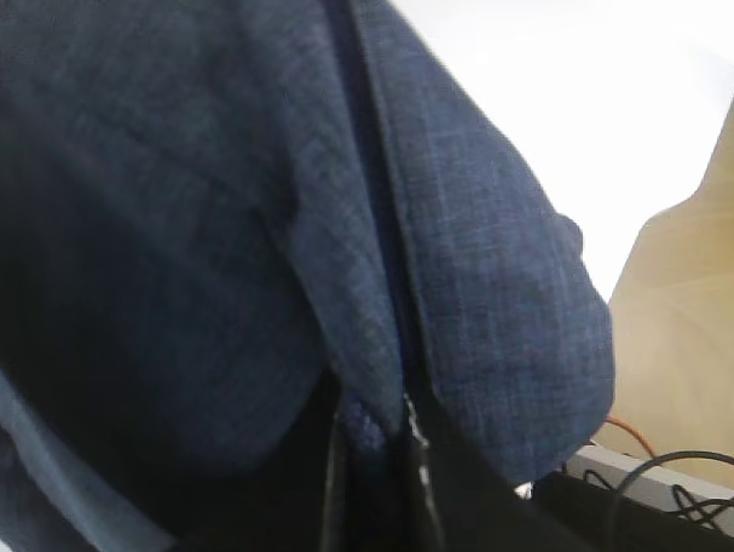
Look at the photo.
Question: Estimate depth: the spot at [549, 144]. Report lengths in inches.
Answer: The camera is 15.4 in from the spot at [549, 144].

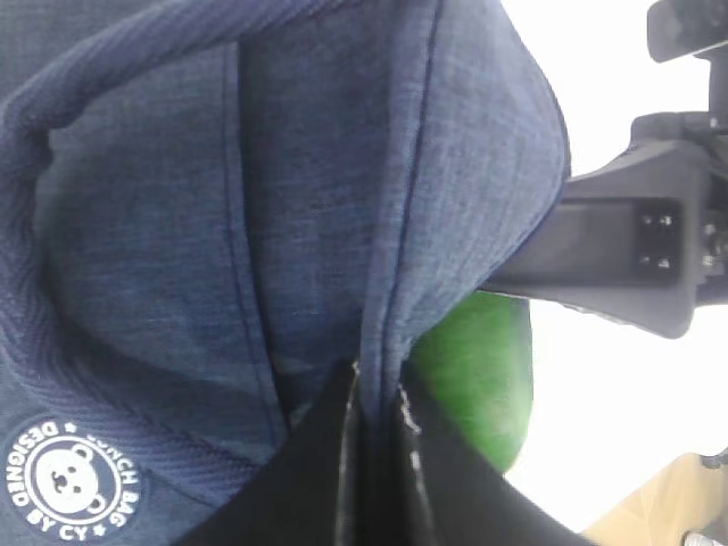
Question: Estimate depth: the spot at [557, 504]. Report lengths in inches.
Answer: The camera is 17.5 in from the spot at [557, 504].

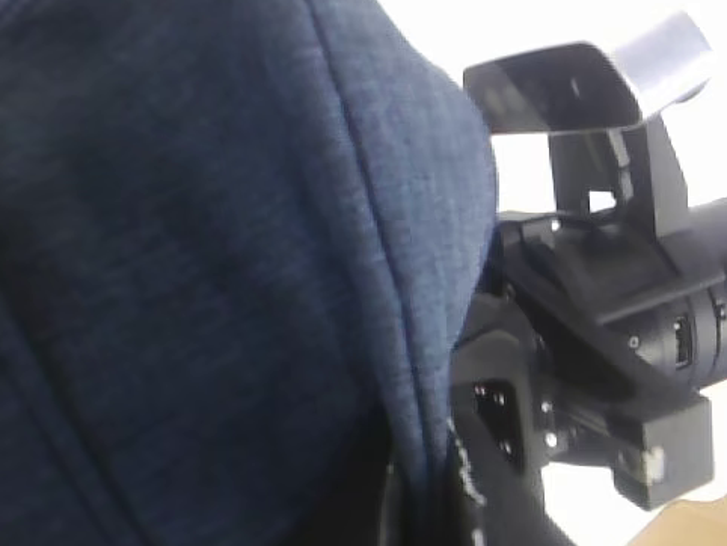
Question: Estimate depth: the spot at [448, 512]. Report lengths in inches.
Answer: The camera is 3.6 in from the spot at [448, 512].

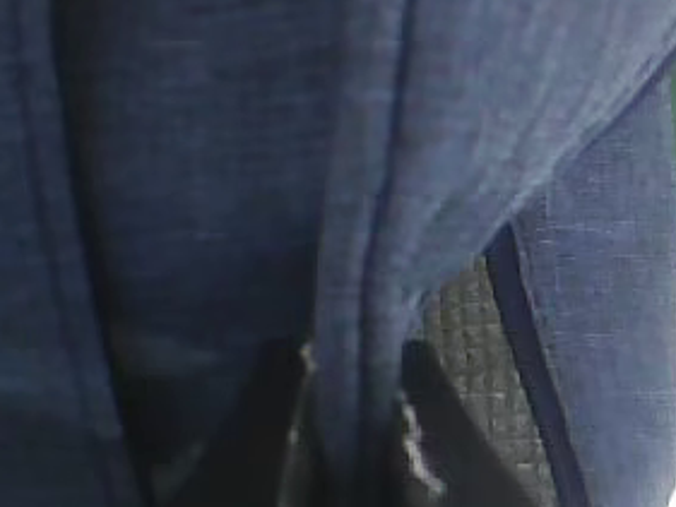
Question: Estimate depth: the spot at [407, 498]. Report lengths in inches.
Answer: The camera is 3.6 in from the spot at [407, 498].

